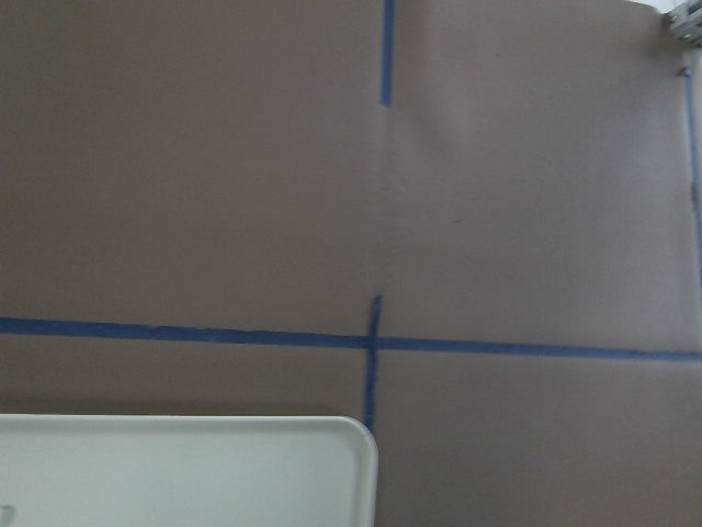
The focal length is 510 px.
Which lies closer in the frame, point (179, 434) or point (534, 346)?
point (179, 434)

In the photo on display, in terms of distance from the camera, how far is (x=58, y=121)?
0.332 m

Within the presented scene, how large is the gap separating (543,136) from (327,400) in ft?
1.203

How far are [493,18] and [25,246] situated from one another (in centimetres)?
47.8

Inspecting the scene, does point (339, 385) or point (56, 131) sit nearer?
point (56, 131)

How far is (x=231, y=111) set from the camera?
38.9cm

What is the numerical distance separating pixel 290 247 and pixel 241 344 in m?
0.083

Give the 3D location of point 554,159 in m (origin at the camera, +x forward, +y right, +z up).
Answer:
(0.560, 0.223, 0.117)

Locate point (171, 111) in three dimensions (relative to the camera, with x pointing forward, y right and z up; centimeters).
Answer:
(36.8, -13.0, 11.2)

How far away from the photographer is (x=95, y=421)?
12.91 inches

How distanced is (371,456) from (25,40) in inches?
15.24

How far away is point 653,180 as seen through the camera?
59.9 centimetres

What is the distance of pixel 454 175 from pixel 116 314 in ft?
1.048

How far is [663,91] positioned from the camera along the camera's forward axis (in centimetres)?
59.8

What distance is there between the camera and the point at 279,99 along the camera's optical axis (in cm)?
40.8

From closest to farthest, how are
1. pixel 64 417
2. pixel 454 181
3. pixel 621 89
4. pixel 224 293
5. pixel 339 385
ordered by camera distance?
pixel 64 417 → pixel 224 293 → pixel 339 385 → pixel 454 181 → pixel 621 89

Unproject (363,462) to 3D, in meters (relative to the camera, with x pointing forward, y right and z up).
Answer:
(0.415, 0.010, -0.160)

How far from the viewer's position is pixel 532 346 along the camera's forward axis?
0.514 metres

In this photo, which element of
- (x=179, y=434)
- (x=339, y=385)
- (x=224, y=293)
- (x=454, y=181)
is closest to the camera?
(x=179, y=434)

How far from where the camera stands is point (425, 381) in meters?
0.457

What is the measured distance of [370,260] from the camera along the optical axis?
438mm

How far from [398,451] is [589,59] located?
47.4 cm
